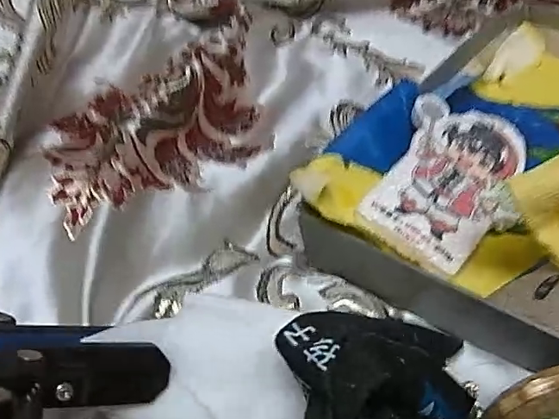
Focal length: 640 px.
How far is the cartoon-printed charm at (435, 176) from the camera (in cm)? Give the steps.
Physical span: about 5.0 cm
Endpoints: (402, 157), (496, 210)
Span in pixels = sqrt((496 - 402)^2 + (210 - 157)^2) = 108 px
Depth = focal length * physical span / span in pixels = 640 * 5.0 / 108 = 29.6 cm
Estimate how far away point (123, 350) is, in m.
0.17
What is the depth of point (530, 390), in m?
0.20
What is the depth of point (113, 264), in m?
0.26
